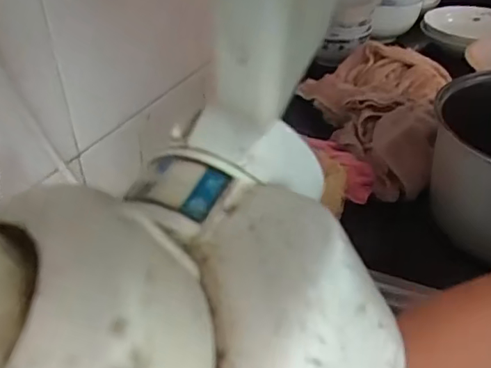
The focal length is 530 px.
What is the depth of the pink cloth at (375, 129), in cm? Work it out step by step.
Opposite edges: (341, 63), (427, 185)
True size ≈ 17.4 cm
Apparent size = √((427 − 341)² + (185 − 63)²) = 149 px
Depth = focal length × true size ÷ apparent size = 530 × 17.4 ÷ 149 = 61.9 cm
